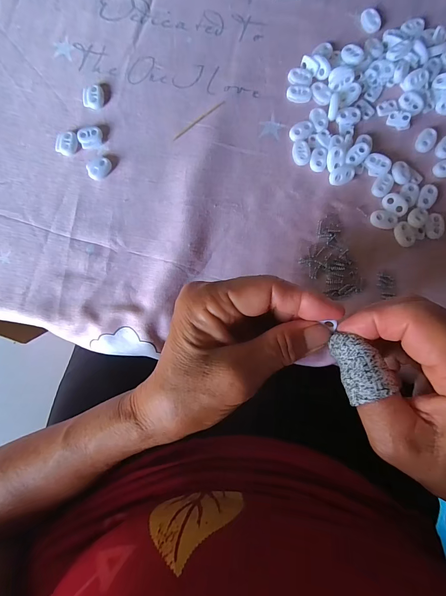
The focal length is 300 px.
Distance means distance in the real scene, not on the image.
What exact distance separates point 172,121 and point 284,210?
133mm

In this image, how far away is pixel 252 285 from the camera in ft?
0.540

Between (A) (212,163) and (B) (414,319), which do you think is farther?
(A) (212,163)

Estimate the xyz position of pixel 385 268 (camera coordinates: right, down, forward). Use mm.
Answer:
(142, -26, 263)

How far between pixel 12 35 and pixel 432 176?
1.362ft

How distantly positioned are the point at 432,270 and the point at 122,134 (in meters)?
0.304

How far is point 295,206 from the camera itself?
26.9cm

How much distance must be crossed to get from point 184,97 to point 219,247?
0.486 ft

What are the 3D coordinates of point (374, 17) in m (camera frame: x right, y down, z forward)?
(0.141, -0.260, 0.279)

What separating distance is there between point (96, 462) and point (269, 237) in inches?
8.37

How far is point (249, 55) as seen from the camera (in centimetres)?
28.4

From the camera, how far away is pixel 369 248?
0.869 ft

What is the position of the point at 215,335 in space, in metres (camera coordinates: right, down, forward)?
(-0.004, 0.021, 0.166)

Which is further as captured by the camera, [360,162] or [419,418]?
[360,162]

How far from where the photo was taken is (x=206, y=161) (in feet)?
0.892

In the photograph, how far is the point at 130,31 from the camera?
288 mm

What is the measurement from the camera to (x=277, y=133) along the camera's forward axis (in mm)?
277

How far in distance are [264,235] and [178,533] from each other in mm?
217

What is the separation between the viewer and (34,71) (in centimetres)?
28.8

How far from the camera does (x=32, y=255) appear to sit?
0.266 meters

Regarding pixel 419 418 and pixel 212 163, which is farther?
pixel 212 163
